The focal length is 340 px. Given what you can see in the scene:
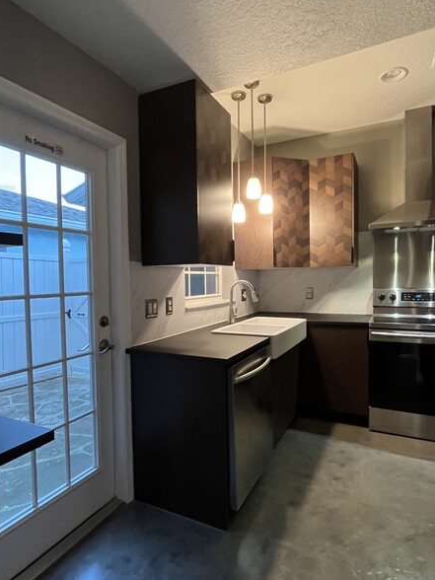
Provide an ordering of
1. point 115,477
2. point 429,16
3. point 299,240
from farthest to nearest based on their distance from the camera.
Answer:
point 299,240, point 115,477, point 429,16

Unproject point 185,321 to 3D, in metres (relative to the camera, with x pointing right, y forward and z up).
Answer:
(-0.24, 2.53, -0.24)

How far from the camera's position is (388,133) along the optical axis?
10.3 feet

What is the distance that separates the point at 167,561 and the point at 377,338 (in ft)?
6.92

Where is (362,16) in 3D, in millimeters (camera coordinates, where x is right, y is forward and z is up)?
(649, 1508, 1226)

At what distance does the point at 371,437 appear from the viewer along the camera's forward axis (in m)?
2.71

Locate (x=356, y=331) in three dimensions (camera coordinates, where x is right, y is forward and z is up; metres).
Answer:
(1.19, 2.85, -0.36)

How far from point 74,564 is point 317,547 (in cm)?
115

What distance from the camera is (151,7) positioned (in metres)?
1.46

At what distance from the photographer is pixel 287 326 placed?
2.59m

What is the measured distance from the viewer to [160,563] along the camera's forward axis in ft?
5.06

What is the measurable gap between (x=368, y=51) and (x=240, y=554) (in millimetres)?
2838

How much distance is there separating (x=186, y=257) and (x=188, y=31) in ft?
3.63

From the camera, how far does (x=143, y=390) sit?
195 cm

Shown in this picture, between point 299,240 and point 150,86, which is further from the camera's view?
point 299,240

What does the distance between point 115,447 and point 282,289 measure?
7.70 ft

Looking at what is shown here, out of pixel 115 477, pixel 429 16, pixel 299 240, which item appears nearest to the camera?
pixel 429 16

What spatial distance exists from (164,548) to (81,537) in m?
0.44

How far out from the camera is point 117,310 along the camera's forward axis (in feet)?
6.41

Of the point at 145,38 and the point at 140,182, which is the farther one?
the point at 140,182

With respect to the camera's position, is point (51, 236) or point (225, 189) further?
point (225, 189)

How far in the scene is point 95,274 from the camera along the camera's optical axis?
1875mm

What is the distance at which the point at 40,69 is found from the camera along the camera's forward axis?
154cm
